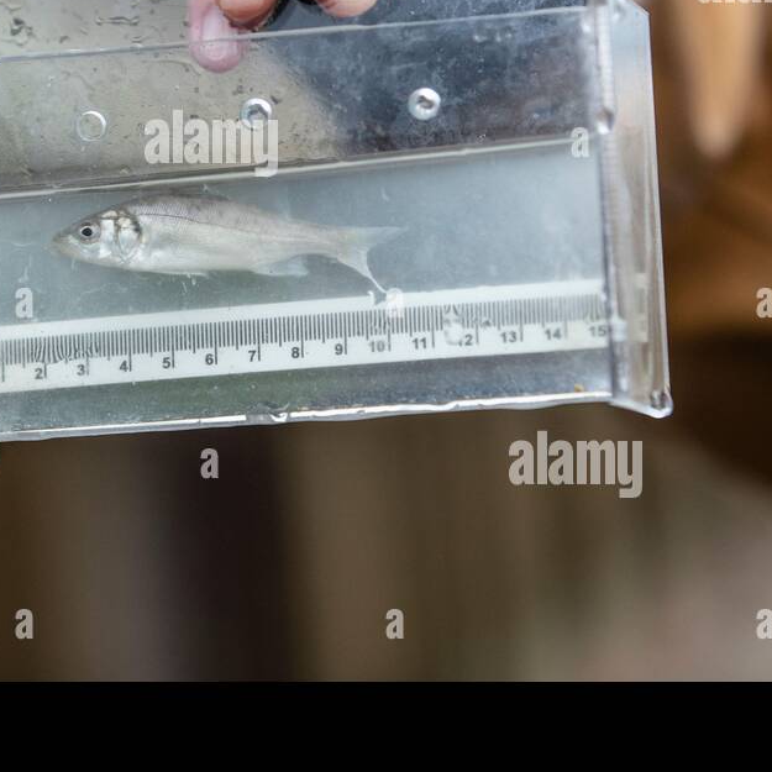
1. The small silver fish at (213,237) — how long is it? Give it in centimeters.
8.0cm.
2. For my lab report, what is the width of the small silver fish at (213,237)? Give it in centimeters.
1.7cm.
3. Not the pixel distance, the real one: how far is the small silver fish at (213,237) from the ruler at (289,337)? Give it in centimeters.
2.9cm.
